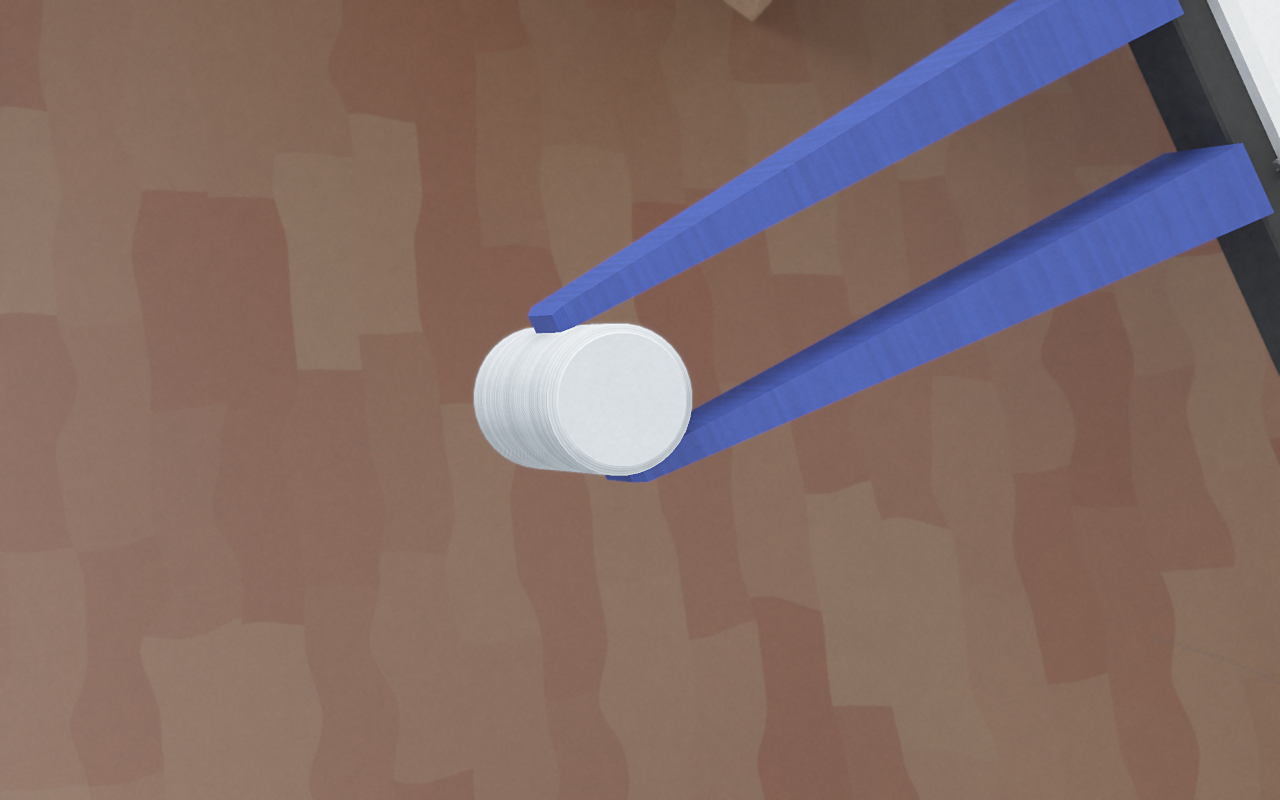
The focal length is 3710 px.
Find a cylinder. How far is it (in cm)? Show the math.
Pixel: (584, 399)
Edge pixels: (583, 325), (583, 472)
Size in the image = 472 − 325 = 147 px
Physical size ≈ 1.9 cm
Depth = focal length × physical size / size in the image = 3710 × 1.9 / 147 = 48.0 cm
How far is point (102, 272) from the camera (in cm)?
68.2
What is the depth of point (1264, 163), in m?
0.52
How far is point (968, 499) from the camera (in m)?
0.69
